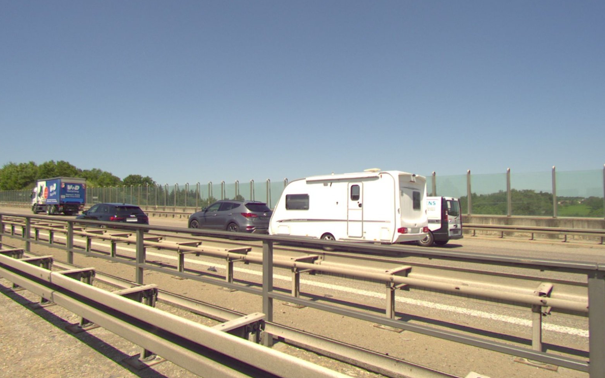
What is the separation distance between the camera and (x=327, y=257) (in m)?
11.4

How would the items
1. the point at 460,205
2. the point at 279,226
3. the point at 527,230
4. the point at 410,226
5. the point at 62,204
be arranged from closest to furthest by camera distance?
the point at 460,205
the point at 410,226
the point at 279,226
the point at 527,230
the point at 62,204

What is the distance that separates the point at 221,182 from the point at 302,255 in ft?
84.5

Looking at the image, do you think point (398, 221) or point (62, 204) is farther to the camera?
point (62, 204)

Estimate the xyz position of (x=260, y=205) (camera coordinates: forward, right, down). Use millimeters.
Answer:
(15541, -1697, 623)

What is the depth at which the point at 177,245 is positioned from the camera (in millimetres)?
7299

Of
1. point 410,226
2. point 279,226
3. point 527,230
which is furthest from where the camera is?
point 527,230

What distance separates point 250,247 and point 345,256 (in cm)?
354

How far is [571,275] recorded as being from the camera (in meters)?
8.92

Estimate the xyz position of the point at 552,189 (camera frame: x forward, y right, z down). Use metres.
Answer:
(19.73, 12.33, 0.05)

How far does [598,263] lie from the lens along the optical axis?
37.5ft

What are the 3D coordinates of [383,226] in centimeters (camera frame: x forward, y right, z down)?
(1148, 238, 106)

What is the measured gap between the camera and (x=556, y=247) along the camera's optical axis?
17.4m

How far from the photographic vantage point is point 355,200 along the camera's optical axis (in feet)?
45.6

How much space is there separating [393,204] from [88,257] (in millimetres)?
8207

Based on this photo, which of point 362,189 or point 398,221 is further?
point 362,189

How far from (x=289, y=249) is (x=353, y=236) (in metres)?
2.51

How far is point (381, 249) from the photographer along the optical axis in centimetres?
1151

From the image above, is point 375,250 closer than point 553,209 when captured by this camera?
Yes

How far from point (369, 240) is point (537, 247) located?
9743 mm

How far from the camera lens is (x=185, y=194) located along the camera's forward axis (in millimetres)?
40131

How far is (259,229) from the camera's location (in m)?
15.0

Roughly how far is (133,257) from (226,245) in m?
4.75
